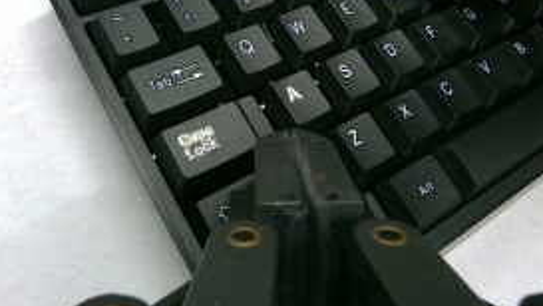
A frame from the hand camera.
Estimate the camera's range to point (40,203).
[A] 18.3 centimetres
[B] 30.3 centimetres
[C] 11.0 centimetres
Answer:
[C] 11.0 centimetres
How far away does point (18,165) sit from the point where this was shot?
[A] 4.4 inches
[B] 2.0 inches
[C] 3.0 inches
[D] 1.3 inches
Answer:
[A] 4.4 inches
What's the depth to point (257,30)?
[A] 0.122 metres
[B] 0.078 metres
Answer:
[A] 0.122 metres
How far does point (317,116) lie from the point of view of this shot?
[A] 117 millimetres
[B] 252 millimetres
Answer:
[A] 117 millimetres
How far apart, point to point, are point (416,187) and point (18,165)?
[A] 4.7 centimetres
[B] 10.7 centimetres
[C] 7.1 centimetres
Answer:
[B] 10.7 centimetres
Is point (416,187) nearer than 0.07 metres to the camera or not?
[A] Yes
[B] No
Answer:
[B] No
